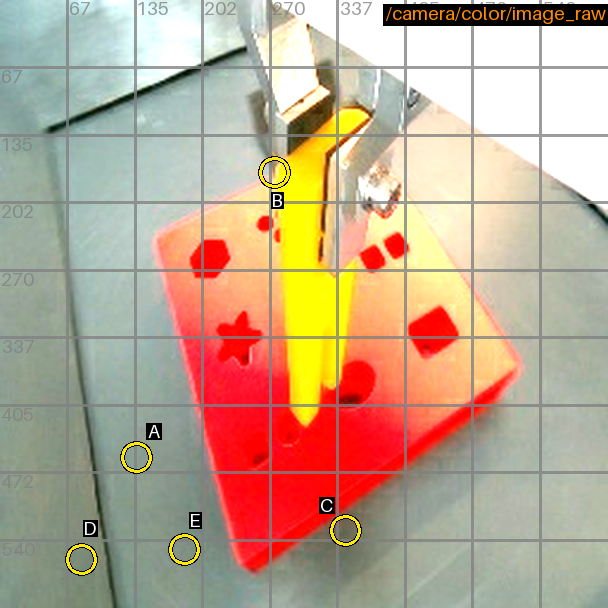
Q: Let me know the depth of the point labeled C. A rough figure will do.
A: The camera is 28 cm from the point labeled C.
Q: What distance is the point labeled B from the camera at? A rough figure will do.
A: Roughly 45 cm from the viewpoint.
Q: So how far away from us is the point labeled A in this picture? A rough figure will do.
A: Depth: 31 cm.
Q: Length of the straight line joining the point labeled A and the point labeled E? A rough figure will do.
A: That's roughly 7 cm.
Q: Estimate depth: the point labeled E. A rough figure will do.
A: I'd say 28 cm.
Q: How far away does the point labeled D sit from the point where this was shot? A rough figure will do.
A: Maybe 27 cm.
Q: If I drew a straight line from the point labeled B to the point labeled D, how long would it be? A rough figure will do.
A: Estimated: 34 cm.
